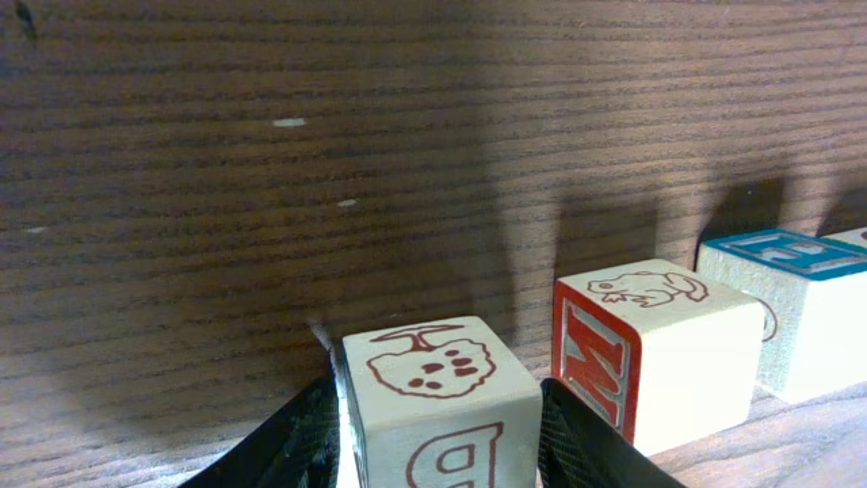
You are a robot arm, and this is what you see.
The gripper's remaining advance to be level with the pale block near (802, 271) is 1.3cm.
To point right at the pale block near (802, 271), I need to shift 8.2cm right and 2.4cm up.
